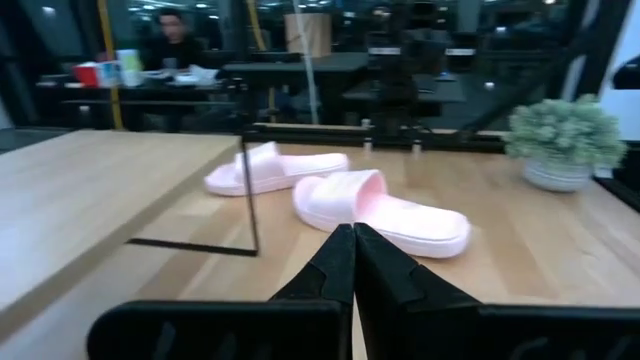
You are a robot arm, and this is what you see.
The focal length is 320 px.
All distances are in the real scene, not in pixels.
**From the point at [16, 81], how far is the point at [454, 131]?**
376.8 cm

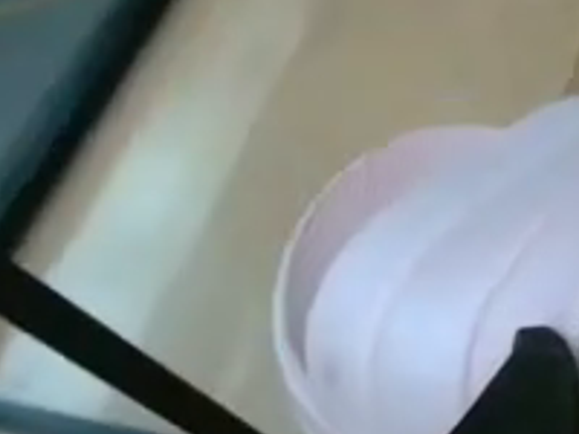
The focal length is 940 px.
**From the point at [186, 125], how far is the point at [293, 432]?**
17.9 cm

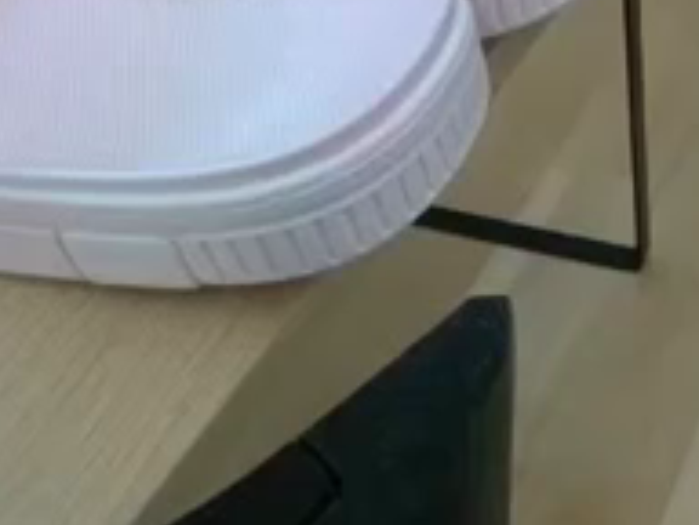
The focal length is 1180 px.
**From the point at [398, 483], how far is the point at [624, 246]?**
35.7 cm

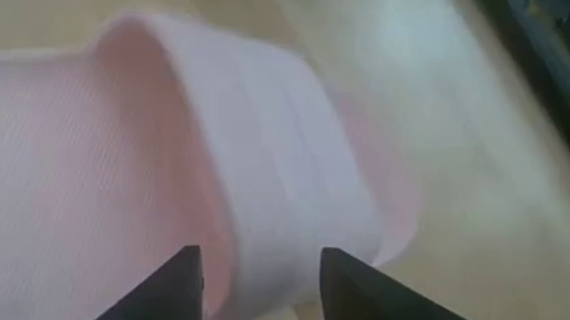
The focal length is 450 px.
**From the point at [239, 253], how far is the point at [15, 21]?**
12.6 cm

